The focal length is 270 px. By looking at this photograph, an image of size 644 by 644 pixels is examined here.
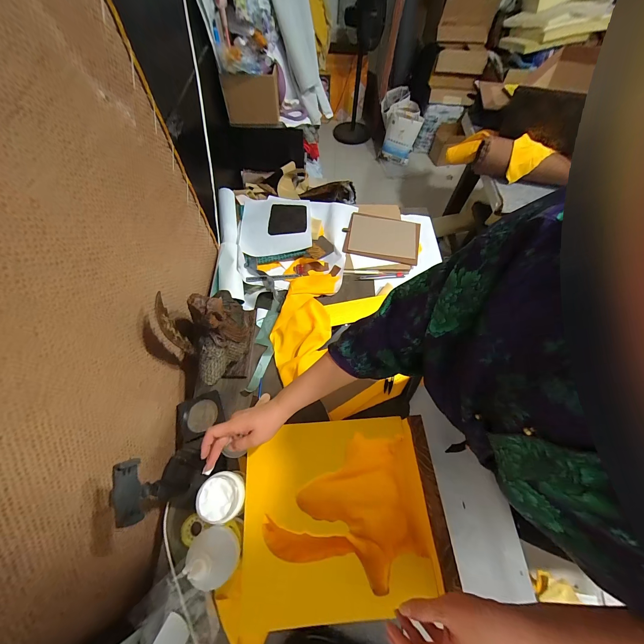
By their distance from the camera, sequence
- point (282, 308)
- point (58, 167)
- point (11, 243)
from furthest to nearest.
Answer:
point (282, 308)
point (58, 167)
point (11, 243)

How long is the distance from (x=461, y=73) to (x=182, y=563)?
2.776m

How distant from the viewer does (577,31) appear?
1.464m

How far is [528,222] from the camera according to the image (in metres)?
0.226

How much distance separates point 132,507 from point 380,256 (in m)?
0.797

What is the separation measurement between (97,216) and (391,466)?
682 millimetres

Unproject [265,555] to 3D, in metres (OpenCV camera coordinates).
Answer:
(-0.095, 0.393, 0.456)

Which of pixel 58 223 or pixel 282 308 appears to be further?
pixel 282 308

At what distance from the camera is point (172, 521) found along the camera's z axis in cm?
53.7

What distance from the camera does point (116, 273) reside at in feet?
1.436

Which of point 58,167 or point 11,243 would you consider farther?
point 58,167

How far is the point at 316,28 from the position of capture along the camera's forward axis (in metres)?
1.167

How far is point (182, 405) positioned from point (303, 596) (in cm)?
44.0

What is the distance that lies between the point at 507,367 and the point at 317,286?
0.575 m

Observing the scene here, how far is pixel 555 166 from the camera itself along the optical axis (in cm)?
94.5

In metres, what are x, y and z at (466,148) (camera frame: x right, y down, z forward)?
(0.584, -0.701, 1.095)

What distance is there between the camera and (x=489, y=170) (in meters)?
1.009

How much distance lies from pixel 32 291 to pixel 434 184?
2.339m

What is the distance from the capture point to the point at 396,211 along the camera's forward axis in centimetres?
95.7

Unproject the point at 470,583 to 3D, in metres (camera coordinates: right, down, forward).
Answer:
(0.278, 0.489, 0.506)

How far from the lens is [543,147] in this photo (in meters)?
0.939

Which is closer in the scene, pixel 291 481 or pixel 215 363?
pixel 291 481

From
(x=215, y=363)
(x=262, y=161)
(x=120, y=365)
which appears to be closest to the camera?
(x=120, y=365)
